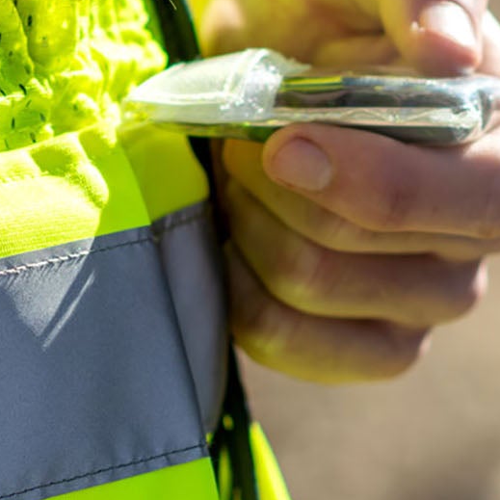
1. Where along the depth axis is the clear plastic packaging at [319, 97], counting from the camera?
55.0 cm.
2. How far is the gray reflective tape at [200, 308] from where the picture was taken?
54.3 cm.
